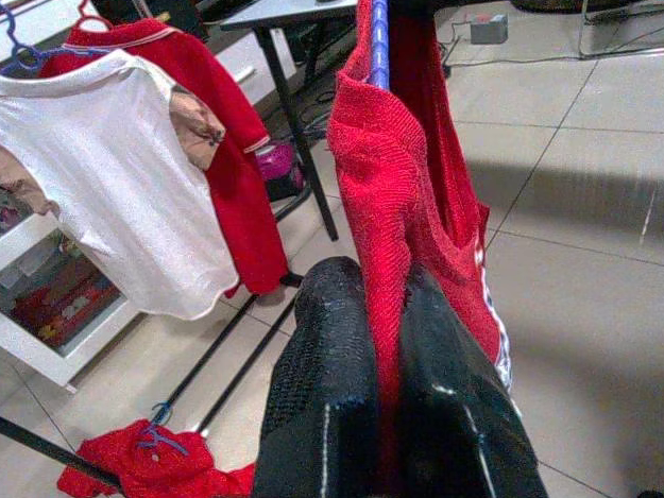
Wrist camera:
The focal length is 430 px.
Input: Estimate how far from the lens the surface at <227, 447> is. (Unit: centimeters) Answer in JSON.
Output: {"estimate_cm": 95.9}
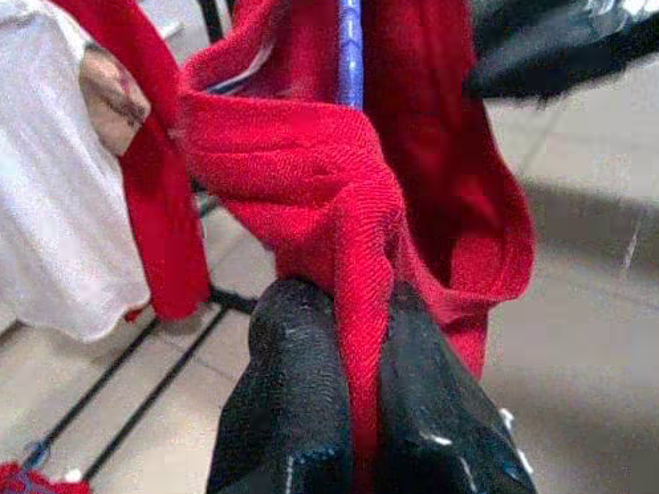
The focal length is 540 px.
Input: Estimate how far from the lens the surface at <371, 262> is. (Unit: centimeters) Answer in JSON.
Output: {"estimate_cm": 6.8}
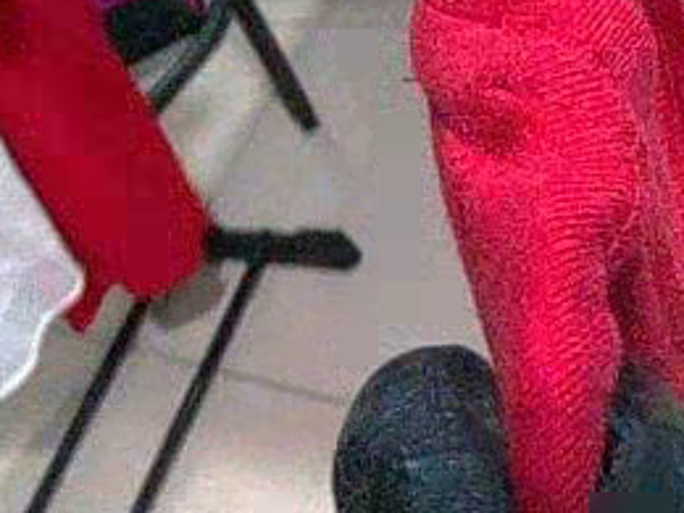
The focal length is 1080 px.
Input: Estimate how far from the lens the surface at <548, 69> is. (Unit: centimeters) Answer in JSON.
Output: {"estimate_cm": 7.3}
